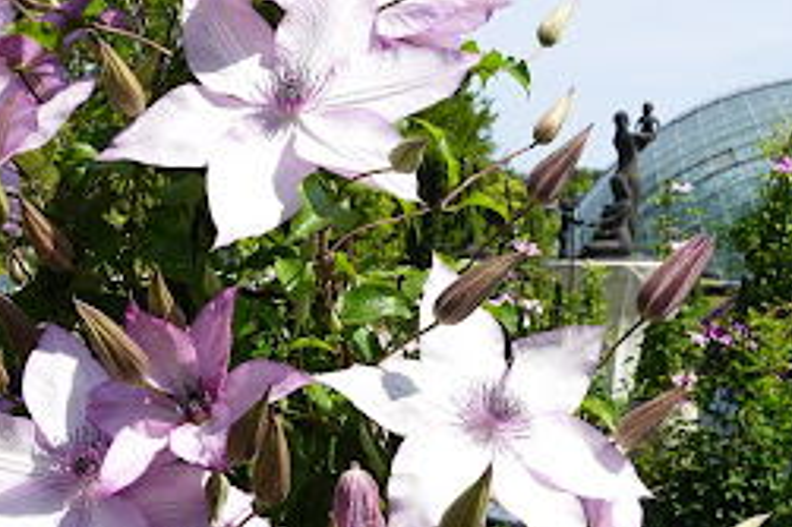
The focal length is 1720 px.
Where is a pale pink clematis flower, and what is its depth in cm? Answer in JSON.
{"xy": [288, 99], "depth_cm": 72.3}
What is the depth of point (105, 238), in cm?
86.9
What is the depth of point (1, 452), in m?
0.70
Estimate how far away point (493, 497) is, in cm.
71.0
